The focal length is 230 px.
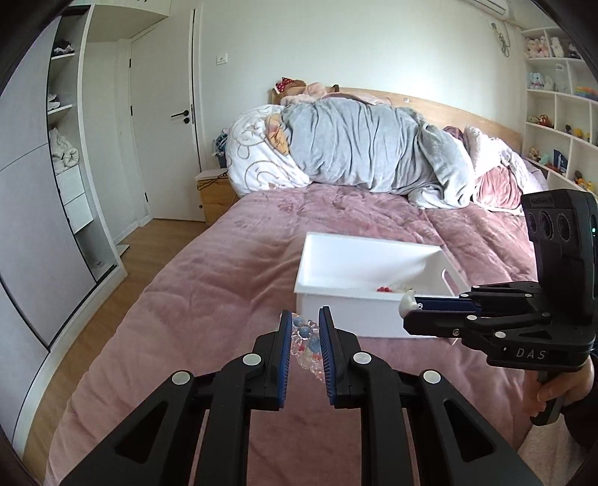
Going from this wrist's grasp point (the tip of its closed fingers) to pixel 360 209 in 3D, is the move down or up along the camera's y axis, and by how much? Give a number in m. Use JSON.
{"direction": "up", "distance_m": 0.213}

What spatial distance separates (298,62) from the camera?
1108mm

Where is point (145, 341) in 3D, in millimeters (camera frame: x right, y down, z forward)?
(-249, 133, 289)

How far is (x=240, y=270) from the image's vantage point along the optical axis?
0.449m

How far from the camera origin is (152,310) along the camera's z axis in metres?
0.337

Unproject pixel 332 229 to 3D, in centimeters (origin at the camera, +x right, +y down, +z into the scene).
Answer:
(8.8, -8.3, 65.1)

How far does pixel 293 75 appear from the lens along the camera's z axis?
1.170 metres

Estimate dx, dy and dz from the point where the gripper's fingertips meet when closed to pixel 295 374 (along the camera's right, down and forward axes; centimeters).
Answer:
(-0.9, 12.7, 16.3)

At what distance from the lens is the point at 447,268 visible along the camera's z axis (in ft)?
1.262

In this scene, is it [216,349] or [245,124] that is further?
[245,124]

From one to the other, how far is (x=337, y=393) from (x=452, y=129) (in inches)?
53.05

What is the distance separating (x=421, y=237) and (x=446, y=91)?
1267 mm

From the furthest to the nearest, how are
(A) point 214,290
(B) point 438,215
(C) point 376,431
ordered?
(B) point 438,215
(A) point 214,290
(C) point 376,431

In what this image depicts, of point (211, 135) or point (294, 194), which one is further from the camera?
point (211, 135)

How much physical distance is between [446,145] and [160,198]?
2.316 metres

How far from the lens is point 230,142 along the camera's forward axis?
862 mm

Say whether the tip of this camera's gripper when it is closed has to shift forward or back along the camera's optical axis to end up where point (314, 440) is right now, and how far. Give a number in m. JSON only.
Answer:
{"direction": "forward", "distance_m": 0.085}

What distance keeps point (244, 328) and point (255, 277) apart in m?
0.122

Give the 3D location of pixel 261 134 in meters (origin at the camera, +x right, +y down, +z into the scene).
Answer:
(-0.158, -0.495, 0.811)

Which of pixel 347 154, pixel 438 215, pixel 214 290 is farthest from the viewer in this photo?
pixel 347 154

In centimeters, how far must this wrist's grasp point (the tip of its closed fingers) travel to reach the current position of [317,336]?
1.5

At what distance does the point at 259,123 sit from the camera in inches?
32.83

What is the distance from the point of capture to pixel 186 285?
1.289ft

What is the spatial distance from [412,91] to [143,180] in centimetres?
244.4

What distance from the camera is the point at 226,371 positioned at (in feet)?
0.230

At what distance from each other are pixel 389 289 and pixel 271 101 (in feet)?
4.775

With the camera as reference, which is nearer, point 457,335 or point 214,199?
point 457,335
